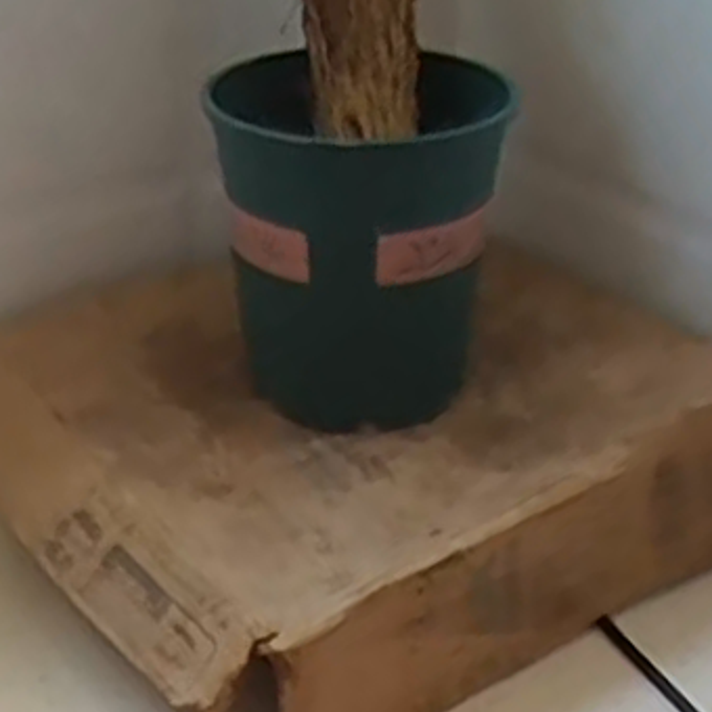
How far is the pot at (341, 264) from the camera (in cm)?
69.7
